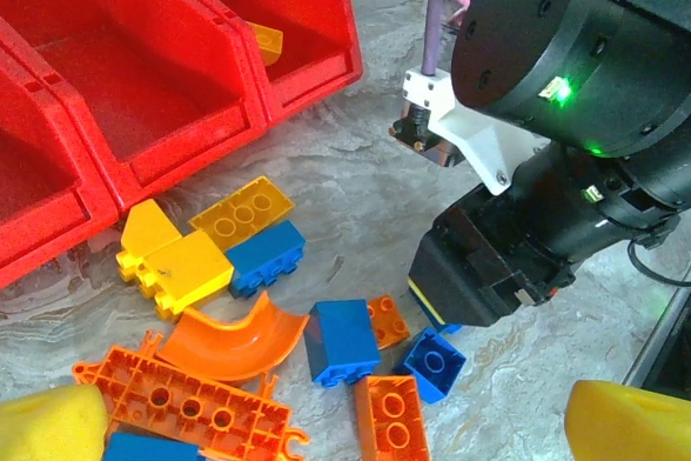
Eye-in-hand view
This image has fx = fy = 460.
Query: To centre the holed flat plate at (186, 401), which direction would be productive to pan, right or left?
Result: left
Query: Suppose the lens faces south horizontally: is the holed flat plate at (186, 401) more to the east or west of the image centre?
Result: east
